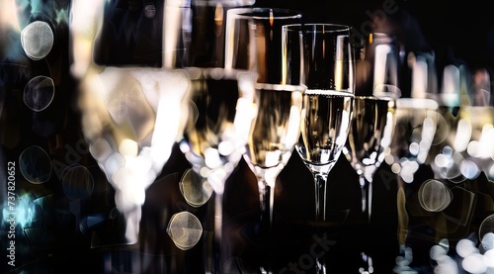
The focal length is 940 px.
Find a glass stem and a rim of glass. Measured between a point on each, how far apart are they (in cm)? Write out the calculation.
Glass stem: pixel (266, 202), depth ≈ 71.3 cm
Rim of glass: pixel (264, 13), depth ≈ 73.2 cm
Offset in the image plane ≈ 14.5 cm
Depth offset = 73.2 - 71.3 = 1.9 cm
Total distance = √(offset in the image plane² + depth offset²) = √(14.5² + 1.9²) = 14.6 cm
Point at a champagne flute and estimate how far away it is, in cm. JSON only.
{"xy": [269, 93], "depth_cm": 68.4}
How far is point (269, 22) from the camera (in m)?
0.708
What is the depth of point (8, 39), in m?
0.942
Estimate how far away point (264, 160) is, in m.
0.692
